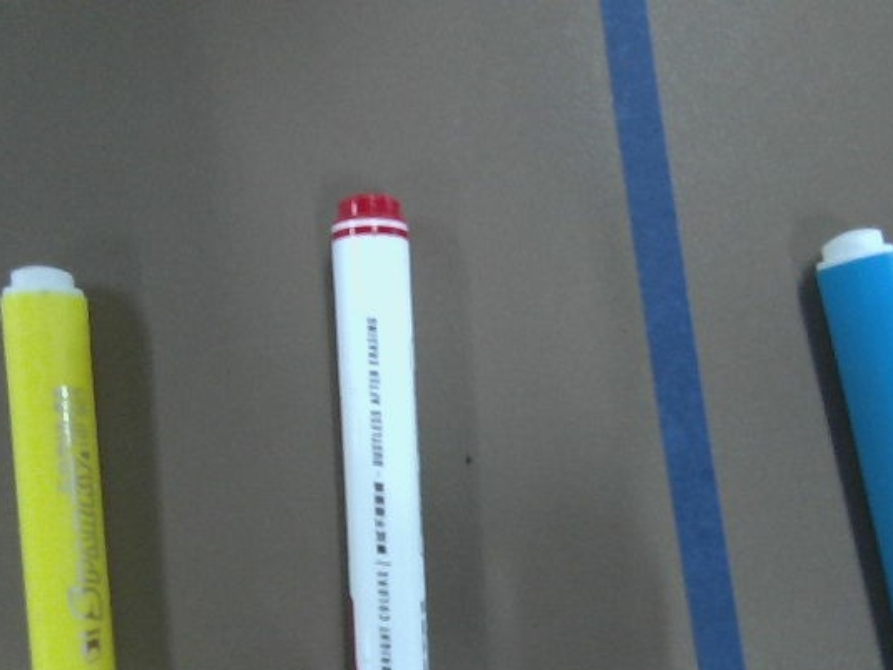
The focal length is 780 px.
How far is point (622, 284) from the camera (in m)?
0.17
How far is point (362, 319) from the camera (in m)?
0.15
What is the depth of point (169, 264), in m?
0.17
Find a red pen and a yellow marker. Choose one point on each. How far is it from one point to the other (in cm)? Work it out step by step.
Red pen: pixel (383, 535), depth: about 15.2 cm
Yellow marker: pixel (69, 552), depth: about 15.2 cm
Difference in the image plane: about 6.2 cm
Depth difference = 15.2 - 15.2 = 0.0 cm
Straight-line distance = sqrt(difference in the image plane^2 + depth difference^2) = sqrt(6.2^2 + 0.0^2) = 6.2 cm
